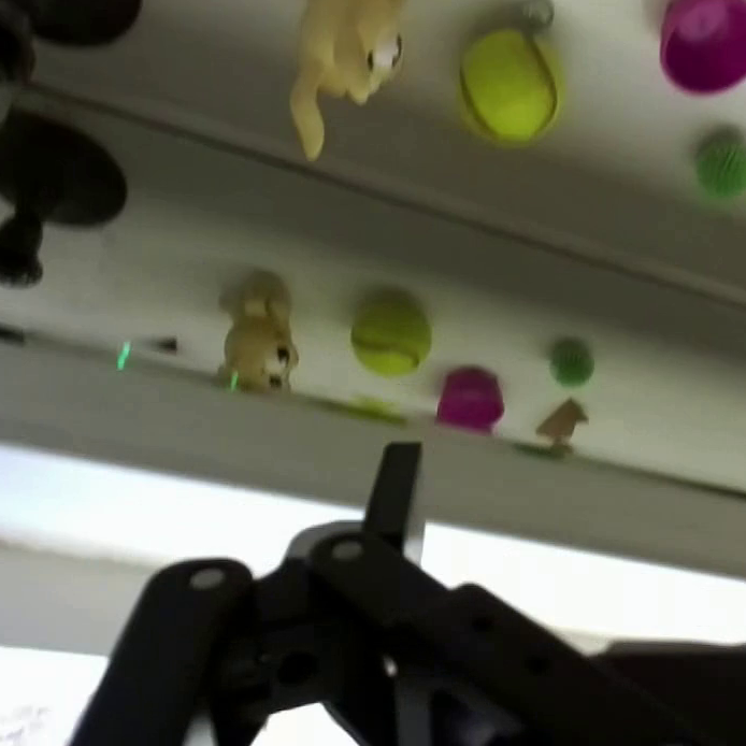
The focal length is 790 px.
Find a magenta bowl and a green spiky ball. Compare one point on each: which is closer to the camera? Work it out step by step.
Magenta bowl: pixel (713, 42), depth ≈ 44.5 cm
Green spiky ball: pixel (723, 165), depth ≈ 52.3 cm
Compare the depths: 44.5 < 52.3
Closer to the camera: magenta bowl
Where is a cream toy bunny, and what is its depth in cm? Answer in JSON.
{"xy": [353, 36], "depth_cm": 36.8}
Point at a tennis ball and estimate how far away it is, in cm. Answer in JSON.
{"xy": [510, 87], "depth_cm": 43.5}
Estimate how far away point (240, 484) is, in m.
0.331
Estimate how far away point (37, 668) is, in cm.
33.7
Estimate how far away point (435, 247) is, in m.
0.592
